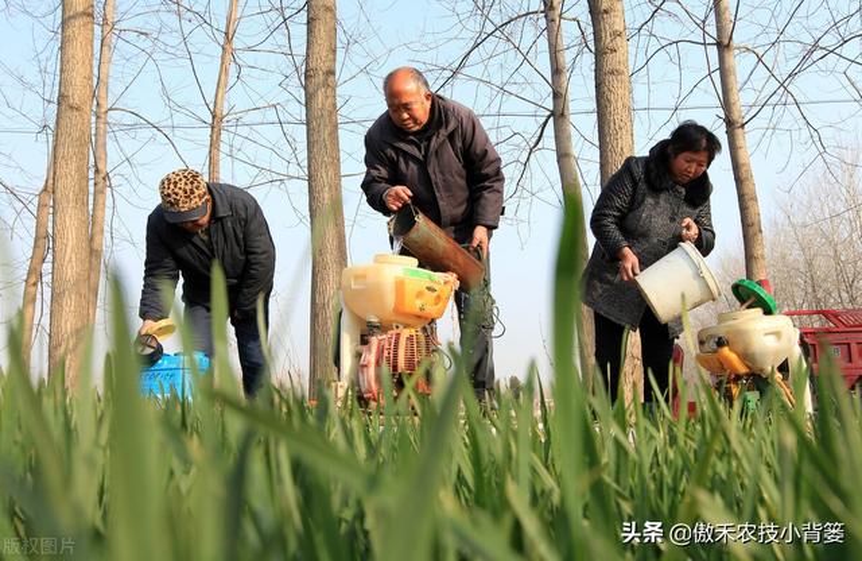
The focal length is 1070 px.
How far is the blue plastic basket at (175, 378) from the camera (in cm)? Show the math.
Opposite edges: (141, 371), (207, 371)
True span ≈ 32.7 cm
Span in pixels = 207 - 141 = 66 px
Distance from the camera = focal length * true span / span in pixels = 1070 * 32.7 / 66 = 530.1 cm
